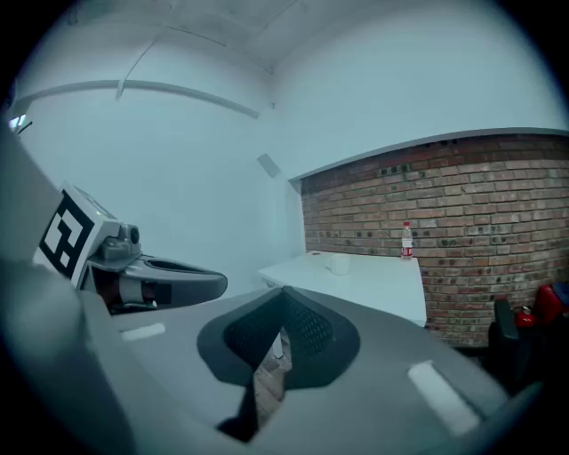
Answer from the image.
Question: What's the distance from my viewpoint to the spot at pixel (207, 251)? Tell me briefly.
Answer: Looks like 0.765 metres.

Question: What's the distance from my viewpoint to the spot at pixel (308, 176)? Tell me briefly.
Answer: Looks like 1.136 metres.

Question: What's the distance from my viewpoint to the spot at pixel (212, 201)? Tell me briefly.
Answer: Looks like 0.796 metres.

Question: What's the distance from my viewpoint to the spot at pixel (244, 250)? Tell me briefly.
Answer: Looks like 0.932 metres.

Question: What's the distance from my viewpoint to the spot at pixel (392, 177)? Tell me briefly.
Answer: Looks like 0.661 metres.

